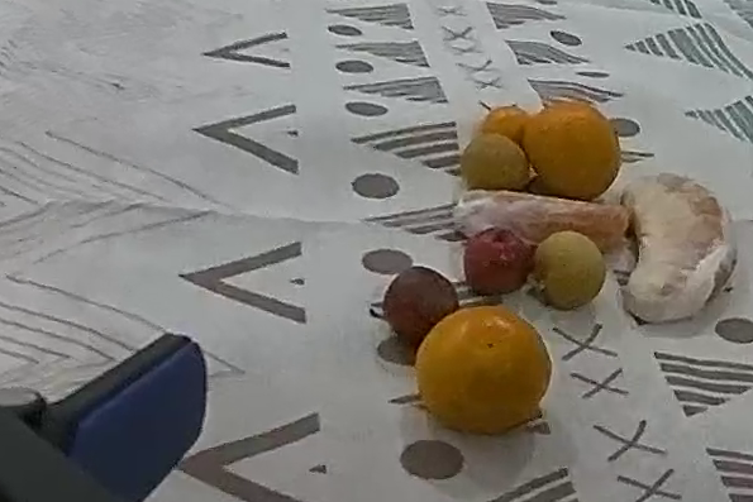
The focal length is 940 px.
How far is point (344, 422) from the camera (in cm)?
26.8
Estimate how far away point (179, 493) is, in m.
0.229
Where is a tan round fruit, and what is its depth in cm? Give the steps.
Position in the image: (570, 272)
Edge pixels: (552, 234), (586, 303)
Apparent span = √((586 - 552)² + (303 - 234)²) = 77 px
Actual span ≈ 2.8 cm
Depth = focal length × actual span / apparent span = 940 × 2.8 / 77 = 34.2 cm
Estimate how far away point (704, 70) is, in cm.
53.3
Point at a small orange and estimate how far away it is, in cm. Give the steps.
Position in the image: (486, 369)
Edge pixels: (415, 369), (551, 369)
Apparent span = 551 - 415 = 136 px
Actual span ≈ 4.0 cm
Depth = focal length × actual span / apparent span = 940 × 4.0 / 136 = 27.6 cm
